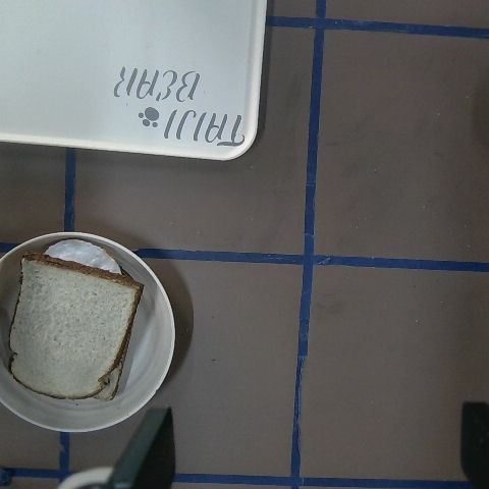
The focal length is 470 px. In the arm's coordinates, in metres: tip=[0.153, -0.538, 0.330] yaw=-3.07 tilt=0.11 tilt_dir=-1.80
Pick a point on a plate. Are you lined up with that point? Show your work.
Plate: at (149, 357)
Spot straight below the gripper: (282, 298)
Error right in the picture ~ -0.137 m
Error up in the picture ~ -0.055 m
Picture right, in the arm's axes = (cos(yaw), sin(yaw)) = (cos(-3.07), sin(-3.07)) = (-0.997, -0.072)
Picture up, in the arm's axes = (-sin(yaw), cos(yaw)) = (0.072, -0.997)
Move = error right * picture right + error up * picture up = -0.137 * (-0.997, -0.072) + (-0.055) * (0.072, -0.997) = (0.133, 0.065) m
New position = tip + move = (0.153, -0.538) + (0.133, 0.065) = (0.286, -0.473) m
Distance to move = sqrt(0.133**2 + 0.065**2) = 0.148 m
Lined up (within 0.02 m)? 0.148 >= 0.02, so no
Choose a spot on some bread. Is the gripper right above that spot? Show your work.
Bread: at (74, 313)
Spot straight below the gripper: (282, 298)
Error right in the picture ~ -0.196 m
Error up in the picture ~ -0.003 m
Picture right, in the arm's axes = (cos(yaw), sin(yaw)) = (cos(-3.07), sin(-3.07)) = (-0.997, -0.072)
Picture up, in the arm's axes = (-sin(yaw), cos(yaw)) = (0.072, -0.997)
Move = error right * picture right + error up * picture up = -0.196 * (-0.997, -0.072) + (-0.003) * (0.072, -0.997) = (0.195, 0.017) m
New position = tip + move = (0.153, -0.538) + (0.195, 0.017) = (0.348, -0.521) m
Distance to move = sqrt(0.195**2 + 0.017**2) = 0.196 m
Lined up (within 0.02 m)? 0.196 >= 0.02, so no
